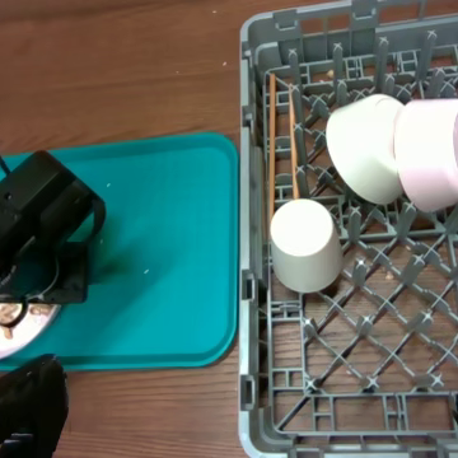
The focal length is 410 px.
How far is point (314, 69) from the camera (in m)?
0.568
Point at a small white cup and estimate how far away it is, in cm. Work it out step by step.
Location: (305, 246)
Endpoints: (271, 247), (338, 243)
Size in the image = √((338 - 271)² + (247 - 243)²) = 67 px
Physical size ≈ 6.1 cm
Distance = focal length × physical size / size in the image = 410 × 6.1 / 67 = 37.3 cm
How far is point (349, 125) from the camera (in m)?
0.417
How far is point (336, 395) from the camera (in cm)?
41.8
